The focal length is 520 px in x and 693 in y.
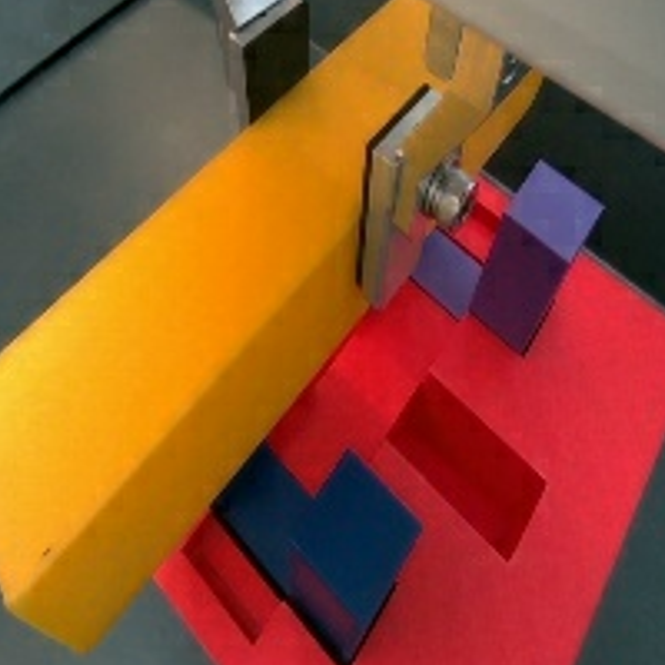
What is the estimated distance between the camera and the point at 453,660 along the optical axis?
19.8 centimetres

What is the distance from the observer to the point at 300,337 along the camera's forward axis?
0.118 meters

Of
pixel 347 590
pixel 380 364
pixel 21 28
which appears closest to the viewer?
pixel 347 590

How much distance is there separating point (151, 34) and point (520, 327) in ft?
1.139

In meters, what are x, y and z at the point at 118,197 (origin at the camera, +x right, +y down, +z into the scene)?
(-0.148, -0.070, 0.347)

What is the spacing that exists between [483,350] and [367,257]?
149 mm

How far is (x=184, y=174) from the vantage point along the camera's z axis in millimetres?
359

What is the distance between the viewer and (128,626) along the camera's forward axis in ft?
0.798

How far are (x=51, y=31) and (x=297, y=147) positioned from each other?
0.377m

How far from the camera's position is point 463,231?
298 mm

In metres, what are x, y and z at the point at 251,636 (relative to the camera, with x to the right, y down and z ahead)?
(-0.032, 0.090, 0.203)

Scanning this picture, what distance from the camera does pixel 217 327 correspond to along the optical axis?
0.332ft

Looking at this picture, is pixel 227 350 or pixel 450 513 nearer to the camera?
pixel 227 350

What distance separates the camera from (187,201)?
116 mm

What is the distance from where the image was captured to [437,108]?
0.342ft

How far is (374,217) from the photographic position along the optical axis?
0.111m

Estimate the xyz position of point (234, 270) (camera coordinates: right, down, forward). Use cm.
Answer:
(-2.1, -1.0, 10.8)

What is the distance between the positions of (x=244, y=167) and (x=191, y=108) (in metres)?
0.295

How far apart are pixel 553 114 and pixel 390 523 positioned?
24.6 centimetres

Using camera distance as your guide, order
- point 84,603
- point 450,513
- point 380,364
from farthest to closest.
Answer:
point 380,364, point 450,513, point 84,603

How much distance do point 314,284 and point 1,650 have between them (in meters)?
0.230

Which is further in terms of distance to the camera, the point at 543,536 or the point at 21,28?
the point at 21,28
